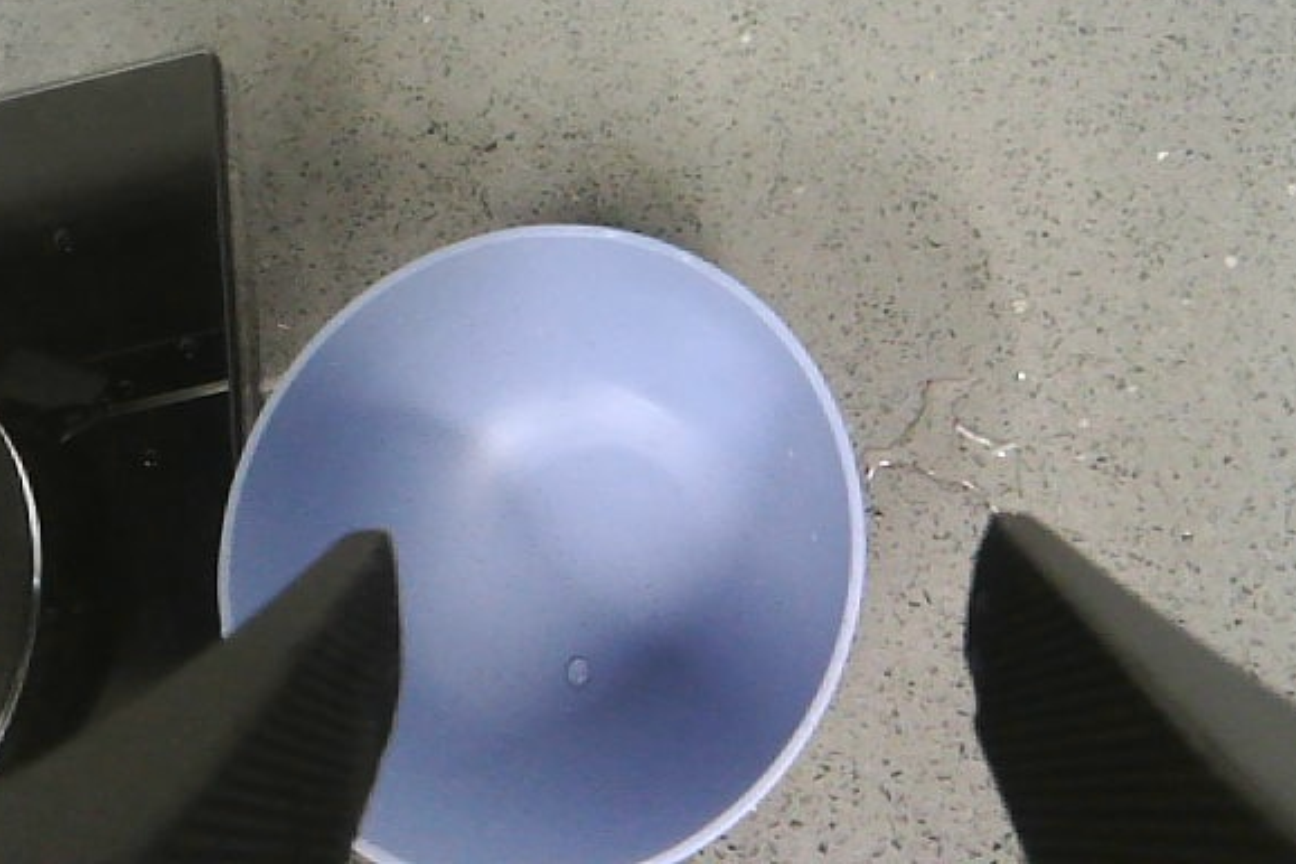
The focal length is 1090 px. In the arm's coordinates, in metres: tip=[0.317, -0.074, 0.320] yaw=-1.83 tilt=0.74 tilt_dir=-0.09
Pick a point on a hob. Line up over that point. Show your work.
Hob: at (106, 238)
Spot straight below the gripper: (798, 668)
Error right in the picture ≈ -0.224 m
Error up in the picture ≈ 0.146 m
Picture right, in the arm's axes = (cos(yaw), sin(yaw)) = (cos(-1.83), sin(-1.83)) = (-0.256, -0.967)
Picture up, in the arm's axes = (-sin(yaw), cos(yaw)) = (0.967, -0.256)
Move = error right × picture right + error up × picture up = -0.224 × (-0.256, -0.967) + 0.146 × (0.967, -0.256) = (0.199, 0.179) m
Goal = tip + move = (0.317, -0.074) + (0.199, 0.179) = (0.516, 0.105) m
Length of the move = √(0.199² + 0.179²) = 0.268 m
Lined up already (within 0.02 m)? 0.268 ≥ 0.02, so no
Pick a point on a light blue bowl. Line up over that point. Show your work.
Light blue bowl: at (551, 506)
Spot straight below the gripper: (798, 668)
Error right in the picture ≈ -0.071 m
Error up in the picture ≈ 0.048 m
Picture right, in the arm's axes = (cos(yaw), sin(yaw)) = (cos(-1.83), sin(-1.83)) = (-0.256, -0.967)
Picture up, in the arm's axes = (-sin(yaw), cos(yaw)) = (0.967, -0.256)
Move = error right × picture right + error up × picture up = -0.071 × (-0.256, -0.967) + 0.048 × (0.967, -0.256) = (0.065, 0.056) m
Goal = tip + move = (0.317, -0.074) + (0.065, 0.056) = (0.382, -0.018) m
Length of the move = √(0.065² + 0.056²) = 0.086 m
Lined up already (within 0.02 m)? 0.086 ≥ 0.02, so no
